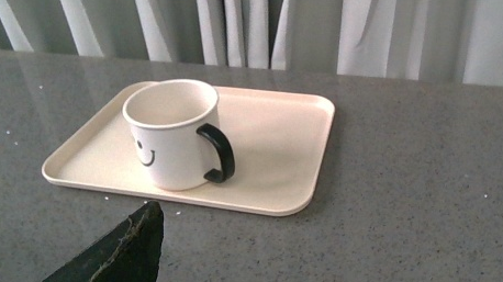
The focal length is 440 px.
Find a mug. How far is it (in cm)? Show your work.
Location: (170, 115)
Endpoints: (164, 82), (191, 187)
Size in the image = √((191 - 164)² + (187 - 82)²) = 108 px
Actual size ≈ 12.1 cm
Depth = focal length · actual size / size in the image = 440 · 12.1 / 108 = 49.3 cm
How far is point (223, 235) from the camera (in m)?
0.414
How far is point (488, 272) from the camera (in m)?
0.374
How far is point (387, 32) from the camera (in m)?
0.629
